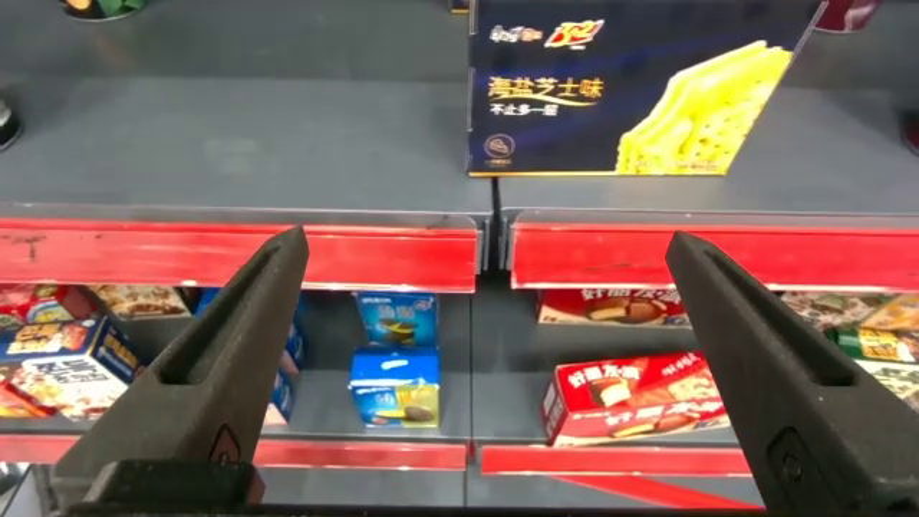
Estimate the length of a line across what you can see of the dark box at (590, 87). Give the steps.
Actual size: about 16.0 cm
Opposite edges: (470, 87), (774, 87)
Apparent size = 774 - 470 = 304 px
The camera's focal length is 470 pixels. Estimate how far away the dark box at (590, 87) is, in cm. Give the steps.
Distance = focal length * actual size / apparent size = 470 * 16.0 / 304 = 24.7 cm
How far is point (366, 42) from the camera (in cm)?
39.1
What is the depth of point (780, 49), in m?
0.228
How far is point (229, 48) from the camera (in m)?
0.387
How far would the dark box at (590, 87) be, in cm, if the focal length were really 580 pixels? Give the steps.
Distance = focal length * actual size / apparent size = 580 * 16.0 / 304 = 30.5 cm
